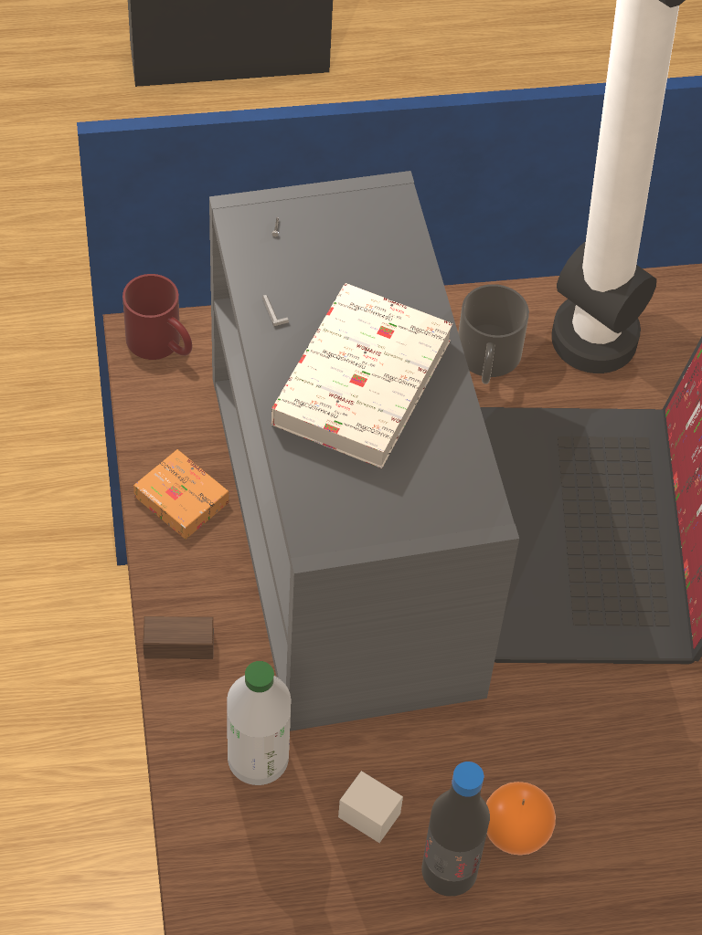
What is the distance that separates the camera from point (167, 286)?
8.659 ft

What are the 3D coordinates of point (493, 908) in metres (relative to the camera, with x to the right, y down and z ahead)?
(0.151, 0.468, 2.284)

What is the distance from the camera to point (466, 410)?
2228 mm

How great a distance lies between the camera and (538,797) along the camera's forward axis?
2285 millimetres

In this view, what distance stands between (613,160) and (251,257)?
0.413m

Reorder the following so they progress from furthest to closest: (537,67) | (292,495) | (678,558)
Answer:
(537,67), (678,558), (292,495)

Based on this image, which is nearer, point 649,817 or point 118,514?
point 649,817

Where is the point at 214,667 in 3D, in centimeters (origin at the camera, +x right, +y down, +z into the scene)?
(-15.4, 22.5, 243.1)

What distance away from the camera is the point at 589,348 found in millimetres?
2663

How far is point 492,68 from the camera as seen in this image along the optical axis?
13.798 ft

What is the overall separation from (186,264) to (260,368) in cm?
70.8

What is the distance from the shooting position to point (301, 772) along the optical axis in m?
2.363

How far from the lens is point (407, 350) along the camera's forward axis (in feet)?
7.319

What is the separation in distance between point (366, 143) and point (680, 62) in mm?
1640

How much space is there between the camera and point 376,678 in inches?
91.69

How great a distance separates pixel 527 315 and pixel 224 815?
72.8 centimetres

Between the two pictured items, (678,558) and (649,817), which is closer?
(649,817)

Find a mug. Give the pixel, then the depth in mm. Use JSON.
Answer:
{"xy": [493, 330], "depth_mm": 2712}
